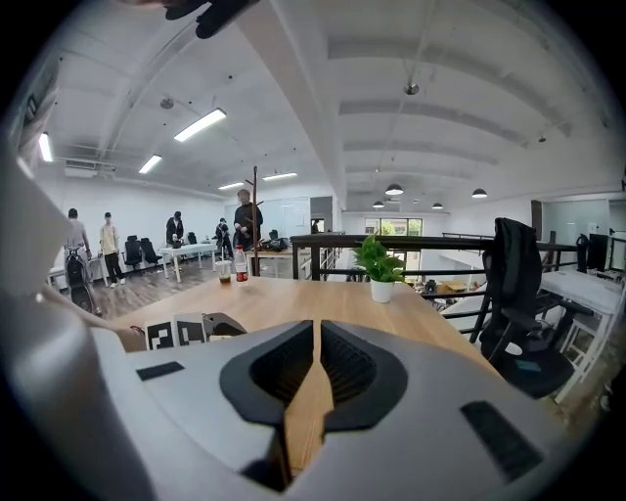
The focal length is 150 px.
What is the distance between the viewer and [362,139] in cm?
351.6

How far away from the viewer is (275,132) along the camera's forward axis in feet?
10.570

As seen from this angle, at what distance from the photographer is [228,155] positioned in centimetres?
394.6

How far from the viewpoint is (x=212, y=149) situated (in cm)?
341.9

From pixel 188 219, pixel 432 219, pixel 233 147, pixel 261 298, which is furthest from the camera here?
pixel 432 219

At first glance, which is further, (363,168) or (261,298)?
(363,168)

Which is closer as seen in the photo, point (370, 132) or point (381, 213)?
point (370, 132)

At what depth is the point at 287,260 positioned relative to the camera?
458.4 cm

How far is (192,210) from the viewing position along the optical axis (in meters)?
4.881

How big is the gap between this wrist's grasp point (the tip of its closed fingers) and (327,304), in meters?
0.516

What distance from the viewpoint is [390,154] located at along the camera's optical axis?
155.35 inches

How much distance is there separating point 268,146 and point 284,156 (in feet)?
2.541

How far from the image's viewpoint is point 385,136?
10.629 feet

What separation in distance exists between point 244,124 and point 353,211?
5619 mm

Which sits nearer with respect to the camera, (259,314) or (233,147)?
(259,314)

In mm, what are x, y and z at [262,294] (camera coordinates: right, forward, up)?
(-263, 689, -220)

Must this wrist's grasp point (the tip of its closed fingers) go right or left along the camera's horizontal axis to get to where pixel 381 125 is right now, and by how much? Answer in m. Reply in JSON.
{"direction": "right", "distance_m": 1.630}

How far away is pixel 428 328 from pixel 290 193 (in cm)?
610.7

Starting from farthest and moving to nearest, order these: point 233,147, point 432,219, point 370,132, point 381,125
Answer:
point 432,219 > point 233,147 > point 370,132 > point 381,125

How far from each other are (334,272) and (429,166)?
6114 mm

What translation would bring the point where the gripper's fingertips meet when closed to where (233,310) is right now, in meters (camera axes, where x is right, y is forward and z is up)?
(-0.317, 0.406, -0.187)

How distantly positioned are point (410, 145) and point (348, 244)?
15.579ft

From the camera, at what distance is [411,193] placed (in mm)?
5878

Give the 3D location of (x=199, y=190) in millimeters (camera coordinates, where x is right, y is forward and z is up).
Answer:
(-4663, 4765, 2366)

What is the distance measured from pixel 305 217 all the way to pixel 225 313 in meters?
5.662

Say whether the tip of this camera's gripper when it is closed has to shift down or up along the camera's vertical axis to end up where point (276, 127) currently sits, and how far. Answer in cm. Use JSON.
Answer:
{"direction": "up", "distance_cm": 311.2}

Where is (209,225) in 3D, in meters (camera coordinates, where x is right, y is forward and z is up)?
(-4.612, 5.584, 1.045)
